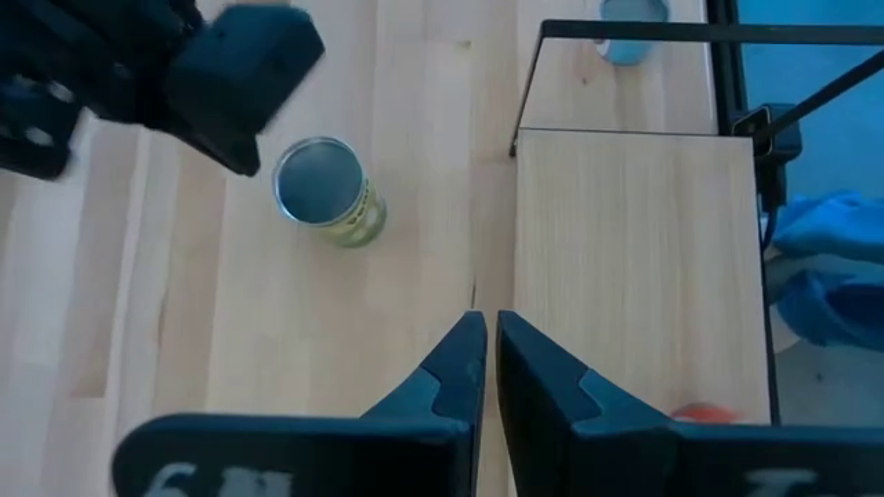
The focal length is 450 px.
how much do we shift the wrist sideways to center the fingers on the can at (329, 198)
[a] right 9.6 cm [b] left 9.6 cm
b
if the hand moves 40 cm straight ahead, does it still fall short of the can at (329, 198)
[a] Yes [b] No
b
